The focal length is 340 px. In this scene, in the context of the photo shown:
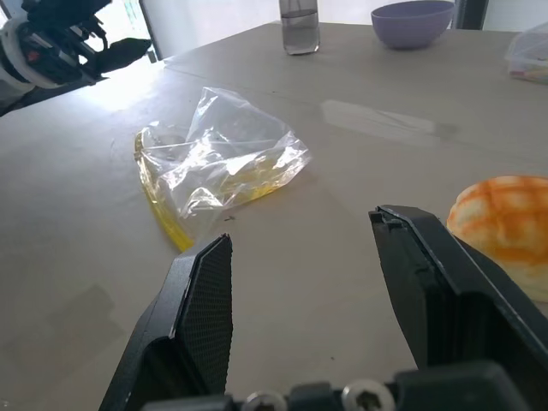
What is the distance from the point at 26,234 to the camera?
1.116ft

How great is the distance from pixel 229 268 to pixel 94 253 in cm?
24.2

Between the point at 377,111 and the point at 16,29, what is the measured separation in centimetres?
40.3

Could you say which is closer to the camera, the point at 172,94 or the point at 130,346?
the point at 130,346

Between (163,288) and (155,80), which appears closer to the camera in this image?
(163,288)

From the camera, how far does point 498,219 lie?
199mm

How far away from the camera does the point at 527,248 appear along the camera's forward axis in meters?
0.186

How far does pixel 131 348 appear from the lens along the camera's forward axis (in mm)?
62

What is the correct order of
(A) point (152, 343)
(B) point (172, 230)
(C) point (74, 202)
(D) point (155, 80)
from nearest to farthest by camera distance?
(A) point (152, 343), (B) point (172, 230), (C) point (74, 202), (D) point (155, 80)

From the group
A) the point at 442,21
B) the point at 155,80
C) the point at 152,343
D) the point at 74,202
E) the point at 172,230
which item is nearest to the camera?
the point at 152,343

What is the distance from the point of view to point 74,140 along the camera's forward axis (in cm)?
51.6

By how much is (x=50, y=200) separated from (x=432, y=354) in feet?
1.398

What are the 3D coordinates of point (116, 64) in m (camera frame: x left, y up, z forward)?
(0.164, 0.151, 0.362)

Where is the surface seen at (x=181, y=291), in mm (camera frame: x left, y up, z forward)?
(18, -18, 71)

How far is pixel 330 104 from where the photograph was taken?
448 mm

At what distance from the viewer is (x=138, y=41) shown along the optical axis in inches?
13.93

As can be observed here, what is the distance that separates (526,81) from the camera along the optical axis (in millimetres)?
430

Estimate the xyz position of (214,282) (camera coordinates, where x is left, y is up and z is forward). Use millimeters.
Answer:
(13, -19, 83)

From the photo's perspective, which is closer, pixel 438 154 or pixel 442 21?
pixel 438 154

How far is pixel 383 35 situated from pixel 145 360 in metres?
0.666

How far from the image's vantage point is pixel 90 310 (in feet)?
0.807

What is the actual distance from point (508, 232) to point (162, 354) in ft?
0.671

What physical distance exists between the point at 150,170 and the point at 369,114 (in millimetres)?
260
